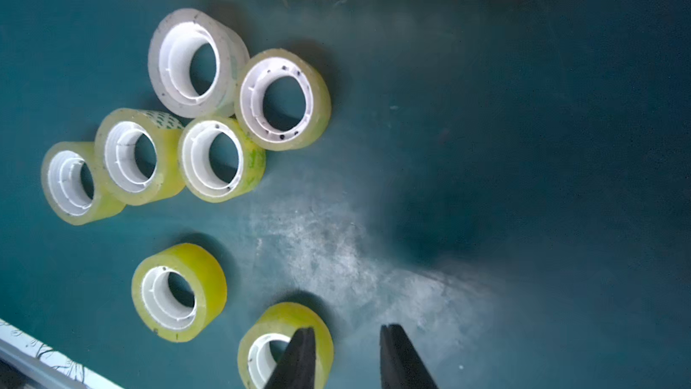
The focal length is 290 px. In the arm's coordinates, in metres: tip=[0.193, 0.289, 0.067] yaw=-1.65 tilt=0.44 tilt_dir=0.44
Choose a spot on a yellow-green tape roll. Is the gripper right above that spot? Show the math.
Yellow-green tape roll: pixel (71, 203)
Where the gripper would land: (366, 286)
Gap right in the image: about -0.175 m
Gap up in the image: about 0.036 m
Image right, in the arm's axes = (cos(yaw), sin(yaw)) = (cos(-1.65), sin(-1.65)) = (-0.079, -0.997)
Image up, in the arm's axes = (-sin(yaw), cos(yaw)) = (0.997, -0.079)
Move = gap right * image right + gap up * image up = -0.175 * (-0.079, -0.997) + 0.036 * (0.997, -0.079) = (0.050, 0.172) m
New position = tip + move = (0.193, 0.289) + (0.050, 0.172) = (0.243, 0.461) m
Distance to move = sqrt(0.050^2 + 0.172^2) = 0.179 m
Lined up (within 0.02 m)? 0.179 >= 0.02, so no
